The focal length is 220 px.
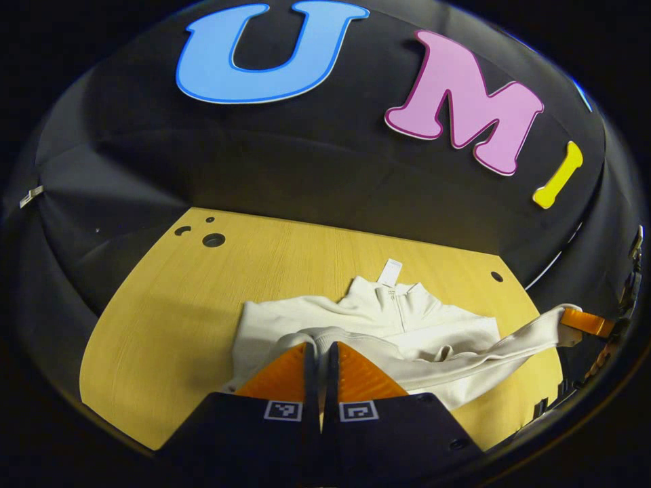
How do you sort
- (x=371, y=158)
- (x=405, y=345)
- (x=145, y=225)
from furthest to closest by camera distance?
(x=145, y=225) > (x=371, y=158) > (x=405, y=345)

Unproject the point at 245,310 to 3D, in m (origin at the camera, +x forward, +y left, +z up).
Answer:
(0.315, 0.127, -0.121)

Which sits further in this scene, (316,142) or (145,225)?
(145,225)

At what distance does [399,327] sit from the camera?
351 mm

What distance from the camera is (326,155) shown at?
1.213ft

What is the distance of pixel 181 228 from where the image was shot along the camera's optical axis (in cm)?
46.6

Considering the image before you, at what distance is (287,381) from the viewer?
3.26 inches

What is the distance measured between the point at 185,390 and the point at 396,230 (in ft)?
1.918

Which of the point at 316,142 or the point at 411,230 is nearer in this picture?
the point at 316,142

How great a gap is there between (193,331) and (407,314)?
376mm

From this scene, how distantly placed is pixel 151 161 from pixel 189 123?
155mm

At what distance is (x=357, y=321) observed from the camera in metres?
0.352

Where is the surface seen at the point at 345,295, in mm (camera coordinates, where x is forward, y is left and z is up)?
(400, -38, -110)

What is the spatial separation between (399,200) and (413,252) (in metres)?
0.176

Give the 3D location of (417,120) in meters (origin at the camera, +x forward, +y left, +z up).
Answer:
(0.297, -0.161, 0.244)

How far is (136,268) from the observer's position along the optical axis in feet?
1.092

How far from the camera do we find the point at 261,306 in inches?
13.04

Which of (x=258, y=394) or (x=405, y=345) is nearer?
(x=258, y=394)

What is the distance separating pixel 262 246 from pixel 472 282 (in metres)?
0.562

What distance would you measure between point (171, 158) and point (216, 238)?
24.0 centimetres

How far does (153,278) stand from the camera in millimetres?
328

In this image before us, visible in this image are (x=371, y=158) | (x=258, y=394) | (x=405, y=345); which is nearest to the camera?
(x=258, y=394)

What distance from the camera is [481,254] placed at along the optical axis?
2.043 ft
